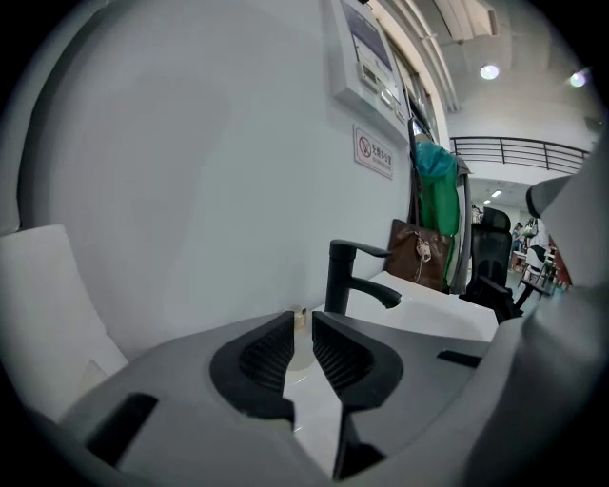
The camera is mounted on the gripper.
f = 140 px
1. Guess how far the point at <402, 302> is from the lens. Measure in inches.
The point at <402, 302> sits about 13.4 inches away.
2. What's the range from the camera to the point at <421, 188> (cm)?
Depth: 52.5 centimetres.
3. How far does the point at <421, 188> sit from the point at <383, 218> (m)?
roughly 0.292 metres
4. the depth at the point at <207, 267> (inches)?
The depth is 7.5 inches.
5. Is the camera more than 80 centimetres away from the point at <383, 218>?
No.
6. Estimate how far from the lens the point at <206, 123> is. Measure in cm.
It's roughly 14.8 centimetres from the lens.
